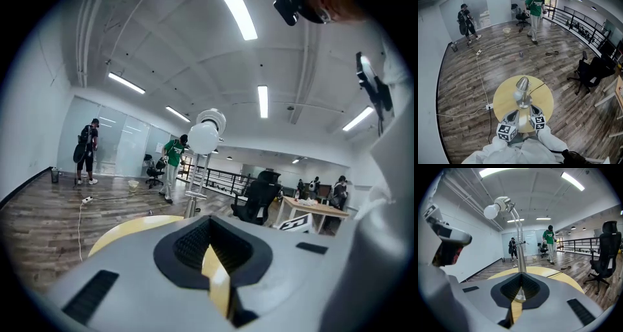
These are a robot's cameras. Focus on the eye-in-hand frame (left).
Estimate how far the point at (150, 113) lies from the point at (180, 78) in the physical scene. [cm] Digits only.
208.5
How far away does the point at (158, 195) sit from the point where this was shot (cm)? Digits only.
253.3
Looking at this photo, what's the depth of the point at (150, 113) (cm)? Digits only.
374.1
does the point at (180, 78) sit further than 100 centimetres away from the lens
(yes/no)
yes
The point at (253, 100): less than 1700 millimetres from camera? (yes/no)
no
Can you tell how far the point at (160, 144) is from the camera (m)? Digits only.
4.474
